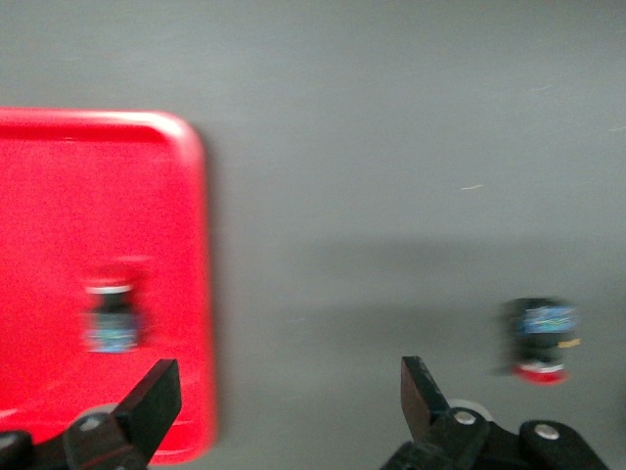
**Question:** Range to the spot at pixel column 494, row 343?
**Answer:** I'd say 384 millimeters.

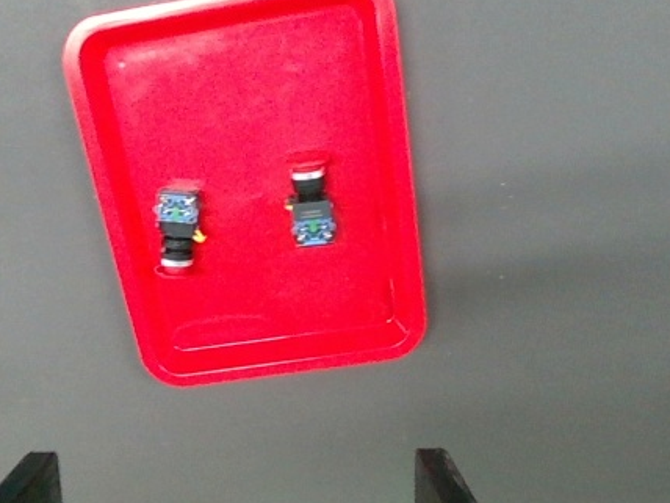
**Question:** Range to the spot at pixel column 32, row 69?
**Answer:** I'd say 494 millimeters.

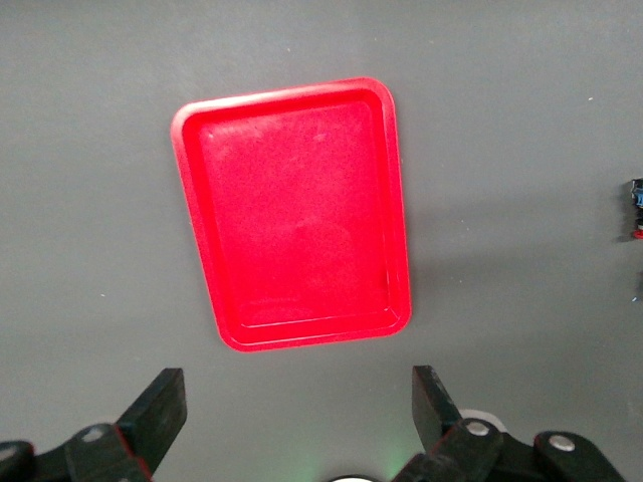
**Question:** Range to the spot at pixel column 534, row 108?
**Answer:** I'd say 476 millimeters.

